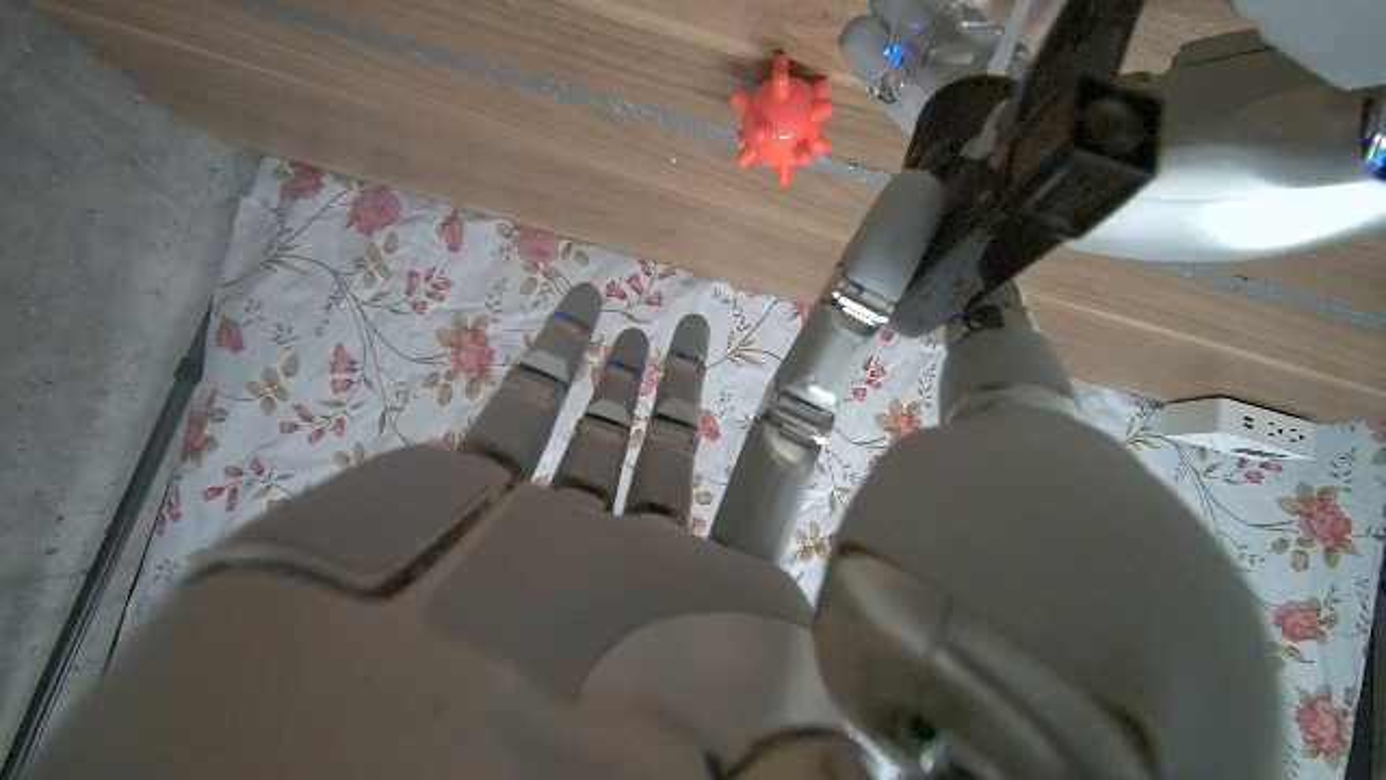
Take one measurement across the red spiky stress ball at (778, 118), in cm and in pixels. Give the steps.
Actual span: about 5.3 cm
Edge pixels: (753, 90), (814, 157)
Span in pixels = sqrt((814 - 753)^2 + (157 - 90)^2) = 91 px
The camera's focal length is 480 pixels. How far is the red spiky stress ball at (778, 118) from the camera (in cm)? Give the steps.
Depth = focal length * actual span / span in pixels = 480 * 5.3 / 91 = 28.0 cm
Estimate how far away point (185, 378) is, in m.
0.578
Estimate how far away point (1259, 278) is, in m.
0.395
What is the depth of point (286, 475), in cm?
57.5
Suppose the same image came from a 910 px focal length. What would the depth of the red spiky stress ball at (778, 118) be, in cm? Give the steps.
Depth = focal length * actual span / span in pixels = 910 * 5.3 / 91 = 53.0 cm
